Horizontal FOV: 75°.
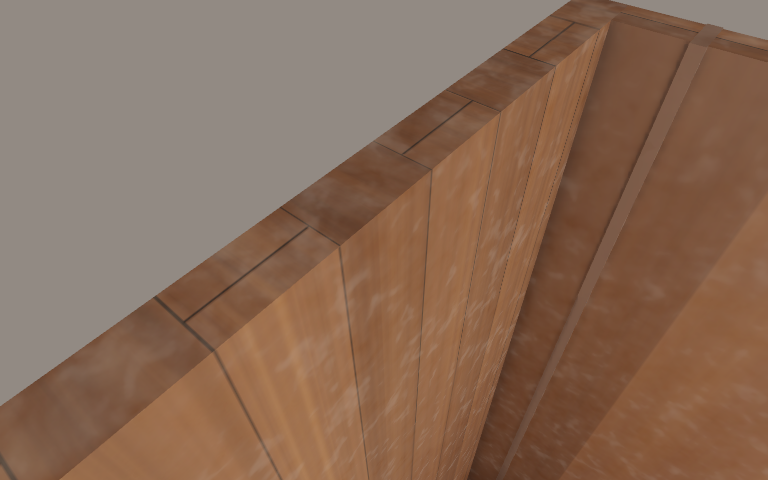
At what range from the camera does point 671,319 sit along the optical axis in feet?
2.85

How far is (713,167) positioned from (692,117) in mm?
77

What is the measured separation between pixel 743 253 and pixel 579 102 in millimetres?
321

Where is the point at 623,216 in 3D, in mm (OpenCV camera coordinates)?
(388, -38, 807)

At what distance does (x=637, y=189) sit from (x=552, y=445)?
909 mm

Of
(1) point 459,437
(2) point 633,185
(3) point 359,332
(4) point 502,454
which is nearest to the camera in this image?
(3) point 359,332

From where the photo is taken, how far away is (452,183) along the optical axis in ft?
1.64

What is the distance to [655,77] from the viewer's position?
65.7cm

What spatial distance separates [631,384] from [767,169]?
559 millimetres

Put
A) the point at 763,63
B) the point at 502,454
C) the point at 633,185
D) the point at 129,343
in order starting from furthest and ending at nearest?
the point at 502,454 > the point at 633,185 > the point at 763,63 > the point at 129,343

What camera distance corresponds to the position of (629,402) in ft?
3.51

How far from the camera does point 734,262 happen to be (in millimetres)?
733

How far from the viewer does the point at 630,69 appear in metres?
0.67

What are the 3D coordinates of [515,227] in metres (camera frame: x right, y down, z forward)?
(0.202, -0.019, 0.766)

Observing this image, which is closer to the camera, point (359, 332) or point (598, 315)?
point (359, 332)

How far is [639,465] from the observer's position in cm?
117.7

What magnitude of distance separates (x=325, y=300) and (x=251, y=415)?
11.0 centimetres

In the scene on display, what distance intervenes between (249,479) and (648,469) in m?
1.07

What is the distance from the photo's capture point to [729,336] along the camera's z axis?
0.81 meters

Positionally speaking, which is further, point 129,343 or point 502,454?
point 502,454

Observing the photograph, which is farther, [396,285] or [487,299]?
[487,299]

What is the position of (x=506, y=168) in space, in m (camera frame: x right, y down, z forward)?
(0.149, -0.087, 0.606)

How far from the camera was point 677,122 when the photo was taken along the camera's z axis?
0.67 m
